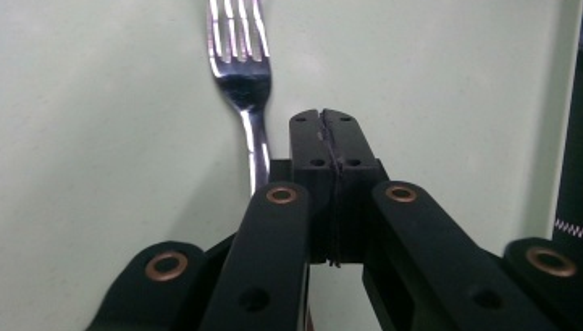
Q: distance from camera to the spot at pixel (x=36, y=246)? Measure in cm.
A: ~11.0 cm
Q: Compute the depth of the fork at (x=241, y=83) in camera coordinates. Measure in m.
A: ~0.145 m
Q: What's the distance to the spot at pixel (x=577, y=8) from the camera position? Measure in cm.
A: ~21.0 cm
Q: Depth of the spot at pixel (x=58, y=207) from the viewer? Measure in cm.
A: ~11.5 cm
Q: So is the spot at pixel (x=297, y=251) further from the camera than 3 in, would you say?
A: no
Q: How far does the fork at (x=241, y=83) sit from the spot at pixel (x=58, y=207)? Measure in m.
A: ~0.079 m
